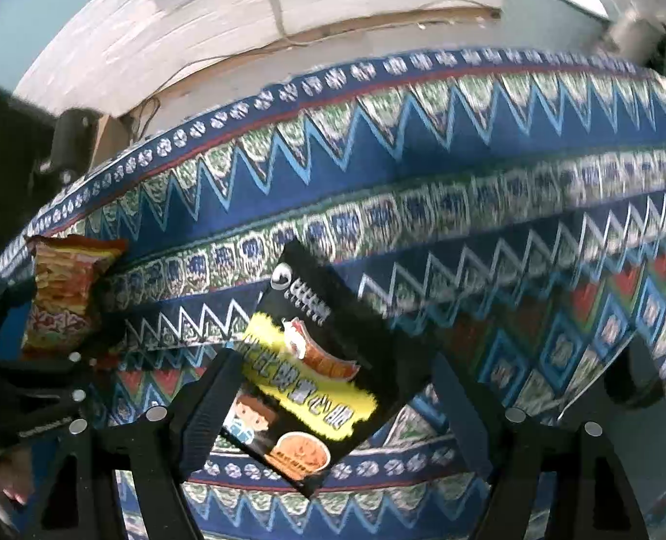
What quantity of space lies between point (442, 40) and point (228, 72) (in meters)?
0.539

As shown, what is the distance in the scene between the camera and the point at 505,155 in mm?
125

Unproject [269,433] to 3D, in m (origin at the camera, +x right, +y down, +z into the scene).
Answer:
(-0.030, 0.076, 0.122)

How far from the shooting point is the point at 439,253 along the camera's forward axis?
13.7 centimetres

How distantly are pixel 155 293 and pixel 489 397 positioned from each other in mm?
184

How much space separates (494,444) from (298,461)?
3.82 inches

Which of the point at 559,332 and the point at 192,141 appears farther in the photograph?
the point at 192,141

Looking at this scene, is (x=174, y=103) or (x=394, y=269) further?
(x=174, y=103)

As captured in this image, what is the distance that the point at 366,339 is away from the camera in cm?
12.1

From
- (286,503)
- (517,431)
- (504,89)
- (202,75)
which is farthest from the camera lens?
(202,75)

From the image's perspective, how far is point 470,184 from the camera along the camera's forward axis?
0.132m

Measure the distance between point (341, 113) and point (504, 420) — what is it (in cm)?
14.5

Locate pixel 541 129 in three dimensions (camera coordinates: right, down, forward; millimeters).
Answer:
(109, -75, 117)

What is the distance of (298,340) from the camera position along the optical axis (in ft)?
0.392

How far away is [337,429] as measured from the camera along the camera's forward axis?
11.9 centimetres

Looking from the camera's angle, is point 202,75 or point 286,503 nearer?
point 286,503

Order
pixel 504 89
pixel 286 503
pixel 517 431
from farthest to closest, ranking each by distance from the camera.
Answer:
pixel 286 503 > pixel 504 89 > pixel 517 431

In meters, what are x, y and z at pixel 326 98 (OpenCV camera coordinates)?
(-0.003, -0.087, 0.135)

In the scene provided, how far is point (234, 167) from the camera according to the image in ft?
0.488

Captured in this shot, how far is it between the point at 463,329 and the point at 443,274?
0.095ft

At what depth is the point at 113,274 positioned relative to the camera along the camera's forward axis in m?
0.173

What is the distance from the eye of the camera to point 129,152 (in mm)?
159

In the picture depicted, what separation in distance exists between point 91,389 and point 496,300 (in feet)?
0.954
